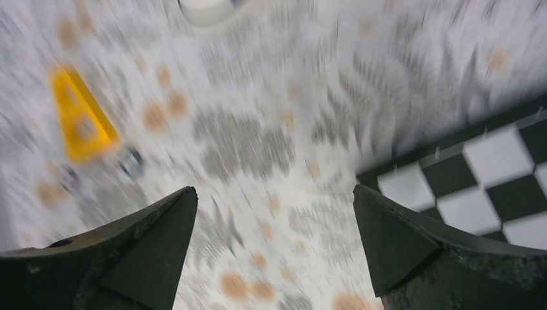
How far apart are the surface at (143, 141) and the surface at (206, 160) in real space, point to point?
9.9 cm
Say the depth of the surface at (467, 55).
22.7 cm
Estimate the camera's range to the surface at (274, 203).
31.4 cm
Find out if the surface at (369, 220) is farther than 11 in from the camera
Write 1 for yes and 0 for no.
0
